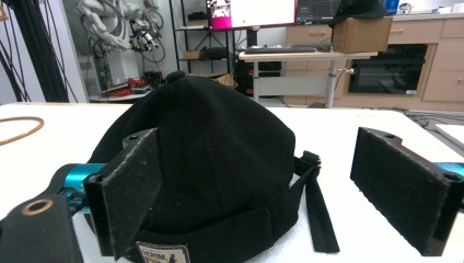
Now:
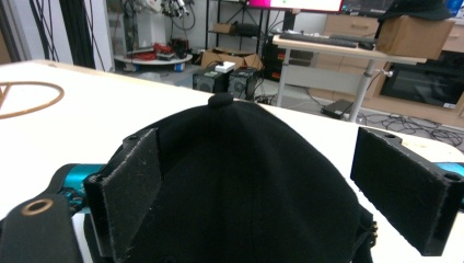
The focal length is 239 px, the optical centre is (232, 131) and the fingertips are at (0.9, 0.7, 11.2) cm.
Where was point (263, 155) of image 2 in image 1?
[209, 102]
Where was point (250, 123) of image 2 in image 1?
[197, 85]
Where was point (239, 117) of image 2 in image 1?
[189, 83]
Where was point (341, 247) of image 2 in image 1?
[281, 163]
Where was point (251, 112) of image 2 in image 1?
[199, 79]
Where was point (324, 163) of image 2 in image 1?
[264, 111]
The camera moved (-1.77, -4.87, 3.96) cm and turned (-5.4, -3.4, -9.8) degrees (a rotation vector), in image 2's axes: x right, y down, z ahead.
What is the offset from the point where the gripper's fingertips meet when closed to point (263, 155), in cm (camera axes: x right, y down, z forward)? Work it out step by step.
Match in image 1: (209, 102)
Lens distortion: small
Corrected for the turn = (209, 102) rotated by (5.4, 3.4, 9.8) degrees = (230, 77)
Shift in y = 77 - 155 = -78 px
Pixels from centre = 77 - 131 = -54 px
Depth = (focal length * move down - pixels from centre * move ahead) / shift = (239 * (-4.87) - (-54) * 3.96) / (-78) = (-1163.93 - (-213.84)) / (-78) = -950.09 / (-78) = 12.2 cm
Right of the camera = (x - centre x) * depth / focal length = (263 - 232) * 12.2 / 239 = 1.6 cm
Down from the camera = (y - centre y) * depth / focal length = (155 - 131) * 12.2 / 239 = 1.2 cm
Offset = (right, down, depth) - fingertips = (1.6, 1.2, 12.2) - (0.9, 0.7, 11.2) = (0.7, 0.5, 1.0) cm
Would closing now pinch that exact spot? maybe
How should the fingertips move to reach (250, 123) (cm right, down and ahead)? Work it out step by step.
Match in image 1: (197, 85)
Lens distortion: small
Corrected for the turn = (197, 85) rotated by (5.4, 3.4, 9.8) degrees = (221, 57)
Shift in y = 57 - 123 = -66 px
Pixels from centre = 57 - 131 = -74 px
Depth = (focal length * move down - pixels from centre * move ahead) / shift = (239 * (-4.87) - (-74) * 3.96) / (-66) = (-1163.93 - (-293.04)) / (-66) = -870.89 / (-66) = 13.2 cm
Right of the camera = (x - centre x) * depth / focal length = (250 - 232) * 13.2 / 239 = 1.0 cm
Down from the camera = (y - centre y) * depth / focal length = (123 - 131) * 13.2 / 239 = -0.4 cm
Offset = (right, down, depth) - fingertips = (1.0, -0.4, 13.2) - (0.9, 0.7, 11.2) = (0.1, -1.1, 2.0) cm
Would closing now pinch that exact spot? no
